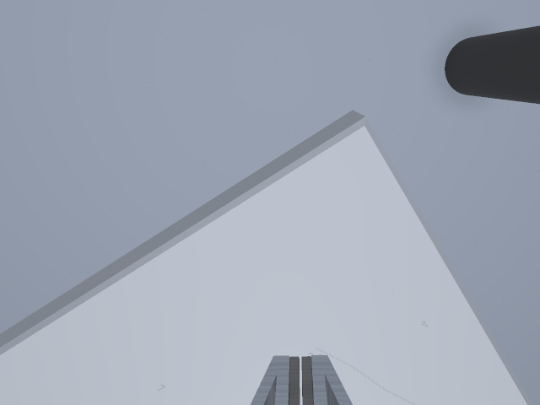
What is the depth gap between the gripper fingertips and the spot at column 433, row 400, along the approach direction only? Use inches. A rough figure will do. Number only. 2
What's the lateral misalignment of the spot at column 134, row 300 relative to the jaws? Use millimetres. left by 57
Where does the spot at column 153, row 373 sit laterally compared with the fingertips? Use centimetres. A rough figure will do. left by 5
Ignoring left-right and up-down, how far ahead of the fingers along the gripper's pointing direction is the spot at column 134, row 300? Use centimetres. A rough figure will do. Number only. 4
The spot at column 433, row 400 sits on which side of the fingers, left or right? right
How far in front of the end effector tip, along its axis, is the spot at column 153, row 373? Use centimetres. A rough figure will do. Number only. 4
